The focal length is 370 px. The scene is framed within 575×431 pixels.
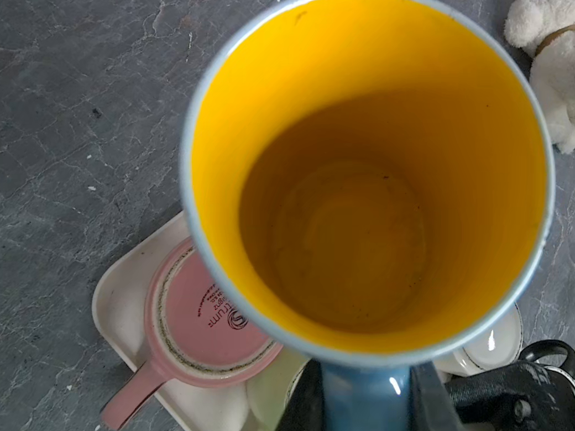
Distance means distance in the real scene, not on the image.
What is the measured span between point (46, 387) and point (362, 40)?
13.33 inches

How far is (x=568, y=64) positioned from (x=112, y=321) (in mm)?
563

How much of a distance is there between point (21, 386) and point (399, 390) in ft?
1.083

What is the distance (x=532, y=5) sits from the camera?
434 mm

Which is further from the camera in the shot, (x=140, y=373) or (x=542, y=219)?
(x=140, y=373)

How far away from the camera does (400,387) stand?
2.92 inches

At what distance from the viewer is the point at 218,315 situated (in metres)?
0.236

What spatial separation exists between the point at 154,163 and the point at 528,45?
511 mm

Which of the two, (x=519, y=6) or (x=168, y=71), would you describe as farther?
(x=519, y=6)

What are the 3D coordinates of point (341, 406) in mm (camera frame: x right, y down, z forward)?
(11, 34, 76)

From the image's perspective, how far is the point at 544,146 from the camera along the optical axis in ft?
0.221

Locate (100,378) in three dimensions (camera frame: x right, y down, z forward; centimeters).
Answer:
(-13.3, 11.1, 33.2)

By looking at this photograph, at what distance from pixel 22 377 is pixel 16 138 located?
0.171m

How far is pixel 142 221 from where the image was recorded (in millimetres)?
357

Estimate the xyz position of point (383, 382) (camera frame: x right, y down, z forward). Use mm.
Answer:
(19, 31, 75)

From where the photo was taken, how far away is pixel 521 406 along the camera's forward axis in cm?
12.9

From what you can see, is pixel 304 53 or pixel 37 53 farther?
pixel 37 53

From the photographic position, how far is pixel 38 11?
0.377 m

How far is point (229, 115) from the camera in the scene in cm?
8.4

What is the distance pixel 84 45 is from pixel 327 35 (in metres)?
0.368

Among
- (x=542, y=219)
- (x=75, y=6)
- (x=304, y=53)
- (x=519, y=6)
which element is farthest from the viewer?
(x=519, y=6)

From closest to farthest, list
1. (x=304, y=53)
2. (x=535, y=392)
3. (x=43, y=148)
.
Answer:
(x=304, y=53) < (x=535, y=392) < (x=43, y=148)

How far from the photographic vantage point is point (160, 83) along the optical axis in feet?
1.258
